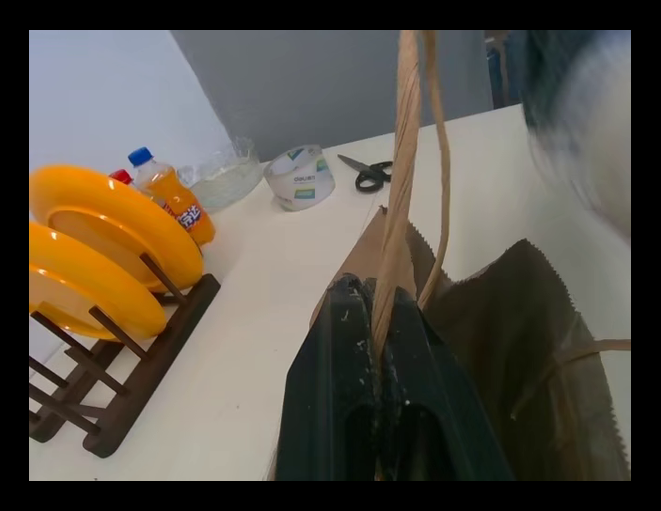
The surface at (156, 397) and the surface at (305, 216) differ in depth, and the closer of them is the surface at (156, 397).
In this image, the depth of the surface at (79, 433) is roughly 13.8 inches.
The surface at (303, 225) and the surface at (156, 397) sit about 10.2 inches from each other.
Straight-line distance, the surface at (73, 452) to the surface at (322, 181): 15.8 inches.
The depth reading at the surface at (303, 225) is 19.2 inches.
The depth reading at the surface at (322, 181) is 20.1 inches.
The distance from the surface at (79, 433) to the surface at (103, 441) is 2.5 inches.
